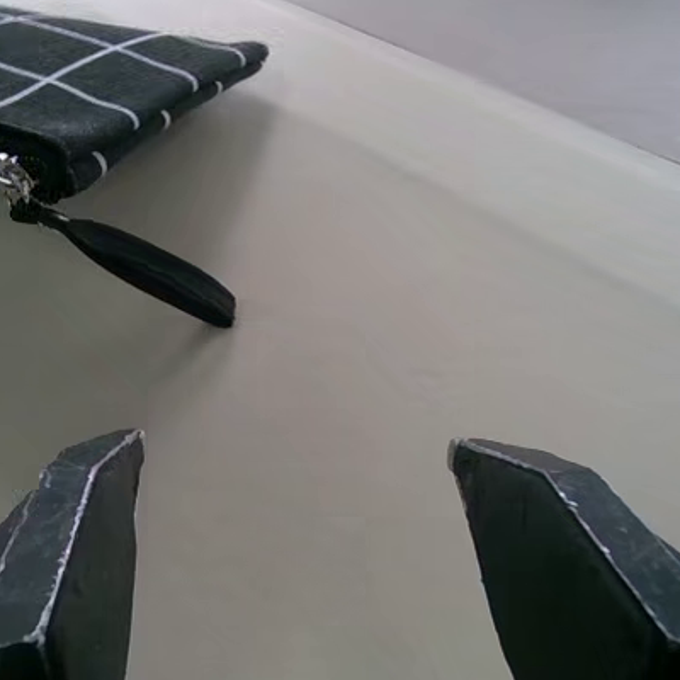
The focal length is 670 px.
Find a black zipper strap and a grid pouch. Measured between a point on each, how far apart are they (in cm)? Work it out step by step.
Black zipper strap: pixel (133, 260), depth ≈ 17.0 cm
Grid pouch: pixel (36, 101), depth ≈ 17.4 cm
Offset across the image ≈ 5.0 cm
Depth offset = 17.4 - 17.0 = 0.4 cm
Total distance = sqrt(offset across the image^2 + depth offset^2) = sqrt(5.0^2 + 0.4^2) = 5.0 cm
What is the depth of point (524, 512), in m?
0.078
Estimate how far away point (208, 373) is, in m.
0.170
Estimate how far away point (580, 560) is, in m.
0.067
